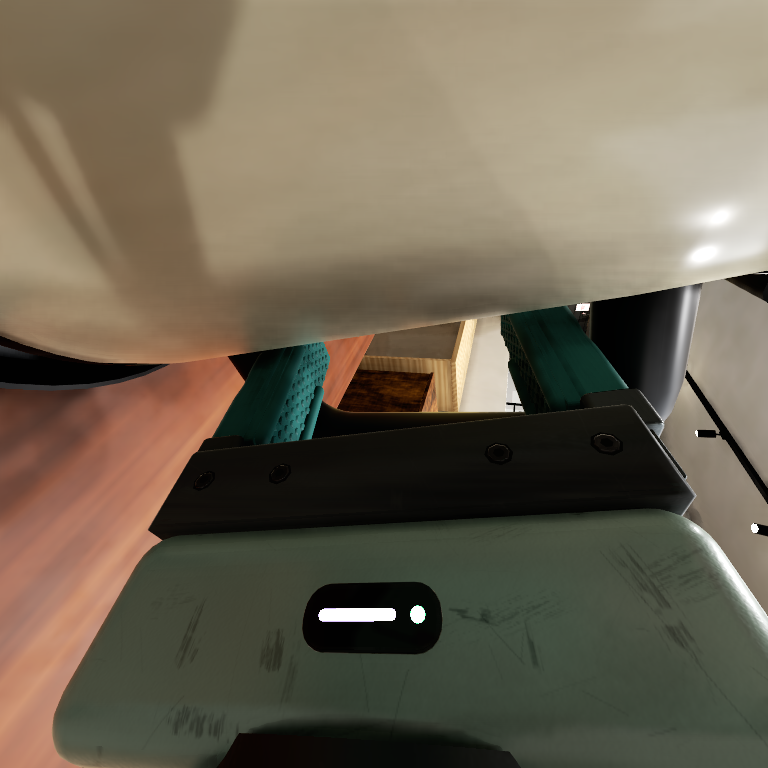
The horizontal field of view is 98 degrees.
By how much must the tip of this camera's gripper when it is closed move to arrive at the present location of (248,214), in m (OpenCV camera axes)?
(-0.030, 0.004, -0.102)

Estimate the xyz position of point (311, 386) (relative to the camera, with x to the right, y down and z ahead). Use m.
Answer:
(-0.030, 0.001, 0.138)

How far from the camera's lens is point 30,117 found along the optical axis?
43 mm

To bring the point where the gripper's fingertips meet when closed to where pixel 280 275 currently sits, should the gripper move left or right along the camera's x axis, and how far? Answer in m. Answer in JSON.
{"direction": "left", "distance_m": 0.029}

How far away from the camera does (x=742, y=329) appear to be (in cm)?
239.0

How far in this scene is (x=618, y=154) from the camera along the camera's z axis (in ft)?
0.123

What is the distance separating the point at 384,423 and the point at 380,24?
12.2cm

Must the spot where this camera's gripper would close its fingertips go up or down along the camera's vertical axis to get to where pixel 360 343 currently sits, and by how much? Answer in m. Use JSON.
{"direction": "up", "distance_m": 0.025}

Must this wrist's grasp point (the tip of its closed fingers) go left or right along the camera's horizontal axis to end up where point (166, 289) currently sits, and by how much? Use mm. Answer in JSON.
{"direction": "left", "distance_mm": 53}

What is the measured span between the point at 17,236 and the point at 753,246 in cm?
11.9

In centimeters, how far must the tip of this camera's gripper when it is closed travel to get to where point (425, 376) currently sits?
158.4

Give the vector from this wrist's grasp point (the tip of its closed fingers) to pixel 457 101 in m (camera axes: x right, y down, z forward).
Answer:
(-0.002, -0.002, -0.115)

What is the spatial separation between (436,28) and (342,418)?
5.23 inches

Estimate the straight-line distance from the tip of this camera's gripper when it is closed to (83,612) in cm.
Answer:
21.0

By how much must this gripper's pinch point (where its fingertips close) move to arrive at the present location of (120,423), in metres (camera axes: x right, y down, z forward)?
(-0.146, 0.049, 0.020)

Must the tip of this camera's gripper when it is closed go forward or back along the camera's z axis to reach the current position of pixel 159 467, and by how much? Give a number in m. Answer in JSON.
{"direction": "forward", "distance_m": 0.042}

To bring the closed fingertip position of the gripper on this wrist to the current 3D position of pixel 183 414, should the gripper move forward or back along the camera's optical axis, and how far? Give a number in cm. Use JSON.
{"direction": "forward", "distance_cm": 5.4}

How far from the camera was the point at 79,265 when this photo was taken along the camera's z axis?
0.201 feet

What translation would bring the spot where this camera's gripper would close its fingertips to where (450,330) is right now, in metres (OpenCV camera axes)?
(0.516, -0.394, 2.476)

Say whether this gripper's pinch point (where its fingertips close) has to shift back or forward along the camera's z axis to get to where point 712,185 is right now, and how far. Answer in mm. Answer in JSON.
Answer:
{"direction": "back", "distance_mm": 111}
